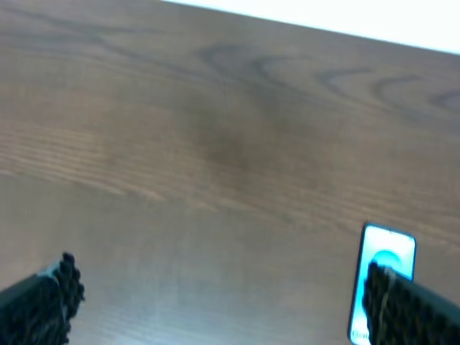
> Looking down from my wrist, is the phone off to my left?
No
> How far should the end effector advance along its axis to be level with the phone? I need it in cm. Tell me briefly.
Approx. 27.0 cm.
